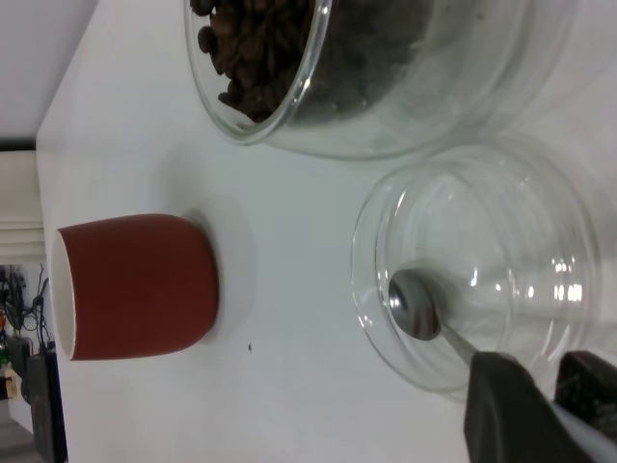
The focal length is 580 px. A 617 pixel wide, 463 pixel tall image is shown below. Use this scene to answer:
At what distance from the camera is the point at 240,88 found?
0.167m

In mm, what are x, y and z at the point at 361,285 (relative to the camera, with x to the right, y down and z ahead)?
(24, 20, 248)

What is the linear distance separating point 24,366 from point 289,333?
1.721 m

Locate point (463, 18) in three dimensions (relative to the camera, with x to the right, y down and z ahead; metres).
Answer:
(0.050, -0.068, 0.184)

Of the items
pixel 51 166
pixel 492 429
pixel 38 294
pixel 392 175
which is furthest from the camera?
pixel 38 294

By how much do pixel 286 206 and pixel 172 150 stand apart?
6.33 inches

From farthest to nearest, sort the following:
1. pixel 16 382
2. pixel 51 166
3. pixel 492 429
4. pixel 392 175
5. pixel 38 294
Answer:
pixel 16 382
pixel 38 294
pixel 51 166
pixel 392 175
pixel 492 429

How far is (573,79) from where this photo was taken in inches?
6.37

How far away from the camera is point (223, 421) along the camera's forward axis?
14.93 inches

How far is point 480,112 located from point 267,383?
199 millimetres

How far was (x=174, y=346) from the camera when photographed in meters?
0.356

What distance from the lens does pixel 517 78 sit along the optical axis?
176 millimetres

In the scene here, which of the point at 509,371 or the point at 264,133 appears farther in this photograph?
the point at 264,133

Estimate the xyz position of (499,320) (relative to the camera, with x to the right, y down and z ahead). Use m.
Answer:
(0.062, 0.027, 0.186)

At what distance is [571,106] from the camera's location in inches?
6.42

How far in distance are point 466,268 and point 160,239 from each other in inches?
8.33

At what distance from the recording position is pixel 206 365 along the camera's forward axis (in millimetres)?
395

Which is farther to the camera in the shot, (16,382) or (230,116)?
(16,382)

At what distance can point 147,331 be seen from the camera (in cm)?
33.5

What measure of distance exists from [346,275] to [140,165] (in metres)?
0.285

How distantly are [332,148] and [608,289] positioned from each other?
132 mm

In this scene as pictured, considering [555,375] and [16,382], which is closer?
[555,375]

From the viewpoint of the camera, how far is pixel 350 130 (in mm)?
243
